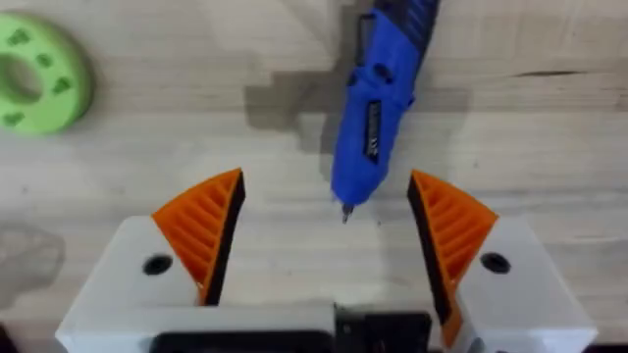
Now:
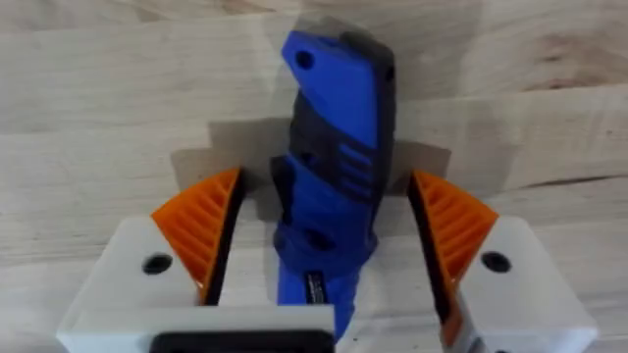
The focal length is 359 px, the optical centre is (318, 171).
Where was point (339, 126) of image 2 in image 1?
out of view
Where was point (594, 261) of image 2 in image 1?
[566, 154]
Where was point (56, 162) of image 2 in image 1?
[195, 19]
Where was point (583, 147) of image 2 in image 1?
[556, 45]
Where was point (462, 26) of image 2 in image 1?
out of view
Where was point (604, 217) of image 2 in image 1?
[573, 110]
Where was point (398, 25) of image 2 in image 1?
out of view
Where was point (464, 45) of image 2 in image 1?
out of view
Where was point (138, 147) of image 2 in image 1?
[255, 12]
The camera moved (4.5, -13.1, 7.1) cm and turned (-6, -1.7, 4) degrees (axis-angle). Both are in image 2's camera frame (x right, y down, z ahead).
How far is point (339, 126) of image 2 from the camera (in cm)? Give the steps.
Same point in image 1: out of view, so can't triangulate
Depth ≈ 16.6 cm
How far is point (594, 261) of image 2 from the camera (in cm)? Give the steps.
Same point in image 1: (566, 154)
Lens distortion: small
Without the rotation = (566, 154) rotated by (6, 1.7, -4) degrees = (582, 97)
Parallax in y = 97 − 261 = -164 px
Pixels from centre = 97 − 171 = -74 px
Depth = (focal length × move down − pixels from centre × move ahead) / parallax = (359 × (-13.1) − (-74) × 7.1) / (-164) = (-4702.9 − (-525.4)) / (-164) = -4177.5 / (-164) = 25.5 cm
